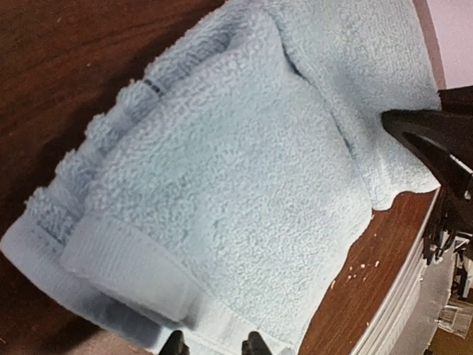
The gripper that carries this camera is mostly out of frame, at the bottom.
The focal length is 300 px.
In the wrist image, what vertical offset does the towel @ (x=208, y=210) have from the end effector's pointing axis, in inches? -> up by 1.4
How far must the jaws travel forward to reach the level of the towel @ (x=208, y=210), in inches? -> 1.2
